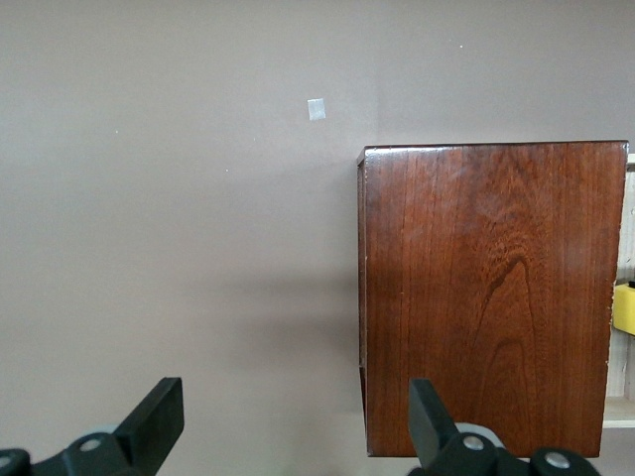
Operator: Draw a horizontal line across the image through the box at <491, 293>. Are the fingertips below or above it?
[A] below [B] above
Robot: A
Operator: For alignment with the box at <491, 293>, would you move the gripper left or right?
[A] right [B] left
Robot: A
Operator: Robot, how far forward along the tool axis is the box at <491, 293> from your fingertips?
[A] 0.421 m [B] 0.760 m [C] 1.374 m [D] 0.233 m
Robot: D
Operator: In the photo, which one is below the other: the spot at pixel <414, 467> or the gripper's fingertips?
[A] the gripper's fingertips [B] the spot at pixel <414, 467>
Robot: B
